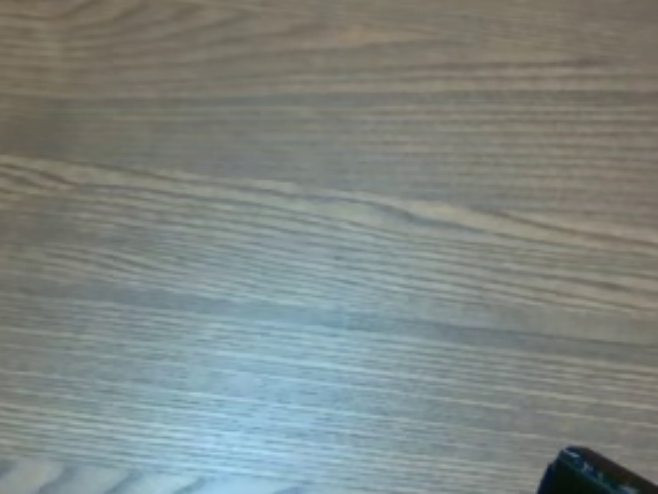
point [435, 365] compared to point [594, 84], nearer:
point [435, 365]
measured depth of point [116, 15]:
0.44 meters
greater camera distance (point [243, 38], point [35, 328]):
point [243, 38]
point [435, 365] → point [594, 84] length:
0.23 meters
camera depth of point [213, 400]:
0.38 meters
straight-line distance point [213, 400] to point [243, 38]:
0.23 meters
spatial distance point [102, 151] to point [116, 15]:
0.10 meters
